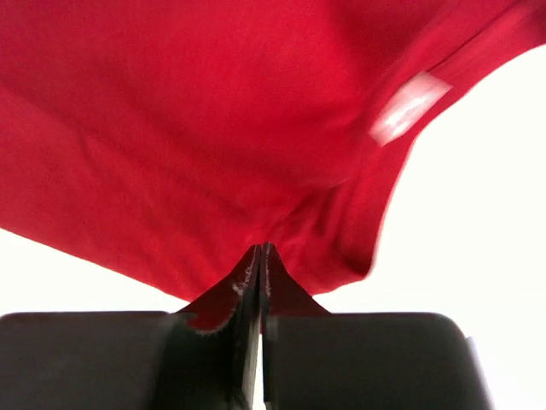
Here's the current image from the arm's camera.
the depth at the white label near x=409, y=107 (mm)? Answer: approx. 162 mm
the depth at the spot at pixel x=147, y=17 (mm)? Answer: approx. 123 mm
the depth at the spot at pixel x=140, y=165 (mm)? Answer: approx. 157 mm
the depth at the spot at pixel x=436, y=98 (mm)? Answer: approx. 163 mm
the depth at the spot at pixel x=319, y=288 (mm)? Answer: approx. 207 mm
